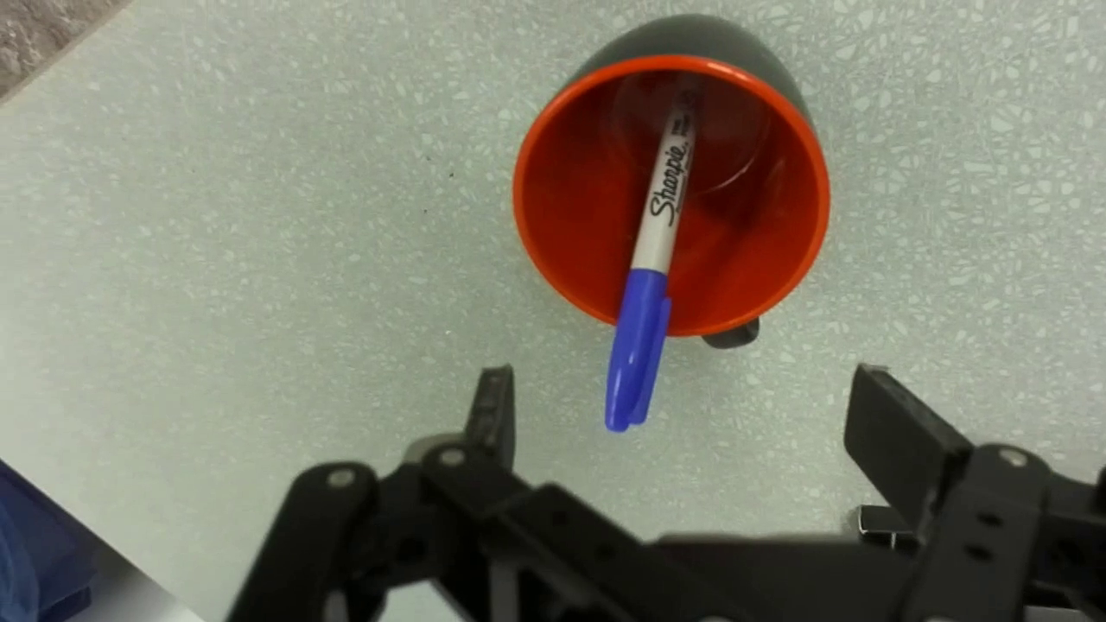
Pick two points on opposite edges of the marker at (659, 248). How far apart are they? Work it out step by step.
Actual size ≈ 12.3 cm
Endpoints: (618, 431), (697, 84)
Apparent size = √((697 − 618)² + (431 − 84)²) = 356 px
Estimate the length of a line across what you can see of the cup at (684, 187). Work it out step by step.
Actual size ≈ 8.6 cm
Endpoints: (561, 89), (800, 279)
Apparent size = √((800 − 561)² + (279 − 89)²) = 305 px
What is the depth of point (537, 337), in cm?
33.8
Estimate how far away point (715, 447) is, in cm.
35.4
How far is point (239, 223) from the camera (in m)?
0.341
